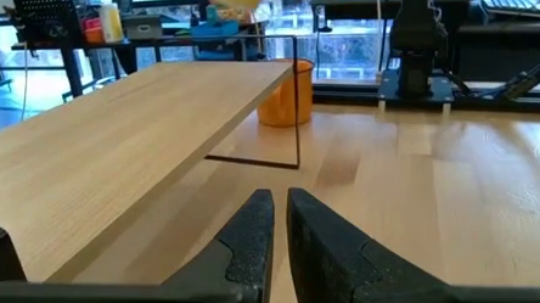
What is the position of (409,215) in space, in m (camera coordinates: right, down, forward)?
(0.149, 0.069, 0.440)

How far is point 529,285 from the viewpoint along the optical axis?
34.5 centimetres

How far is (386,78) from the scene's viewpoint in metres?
0.81

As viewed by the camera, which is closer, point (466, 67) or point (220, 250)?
point (220, 250)

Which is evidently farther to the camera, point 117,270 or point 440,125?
point 440,125

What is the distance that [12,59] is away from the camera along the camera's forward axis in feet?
11.77

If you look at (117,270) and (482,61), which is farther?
(482,61)

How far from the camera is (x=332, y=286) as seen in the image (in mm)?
70

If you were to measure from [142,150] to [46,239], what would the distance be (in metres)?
0.10

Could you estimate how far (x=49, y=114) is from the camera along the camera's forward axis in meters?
0.36

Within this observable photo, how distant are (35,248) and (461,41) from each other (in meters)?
1.15

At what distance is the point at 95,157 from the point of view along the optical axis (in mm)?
271

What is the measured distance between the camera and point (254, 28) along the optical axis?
7.448 feet

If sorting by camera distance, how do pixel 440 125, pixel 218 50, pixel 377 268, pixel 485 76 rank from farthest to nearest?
pixel 218 50 → pixel 485 76 → pixel 440 125 → pixel 377 268

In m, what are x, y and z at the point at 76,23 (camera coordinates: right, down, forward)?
(-1.117, -0.734, 2.148)

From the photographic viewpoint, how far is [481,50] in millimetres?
1075

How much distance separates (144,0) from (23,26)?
0.98 m

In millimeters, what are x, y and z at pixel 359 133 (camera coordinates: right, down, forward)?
(142, -30, 646)

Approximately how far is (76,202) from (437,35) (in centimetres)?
62.6

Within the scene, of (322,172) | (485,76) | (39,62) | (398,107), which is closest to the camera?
(322,172)

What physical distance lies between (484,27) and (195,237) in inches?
38.92

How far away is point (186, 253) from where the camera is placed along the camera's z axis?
1.308 ft

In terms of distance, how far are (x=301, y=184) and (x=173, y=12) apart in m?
2.43
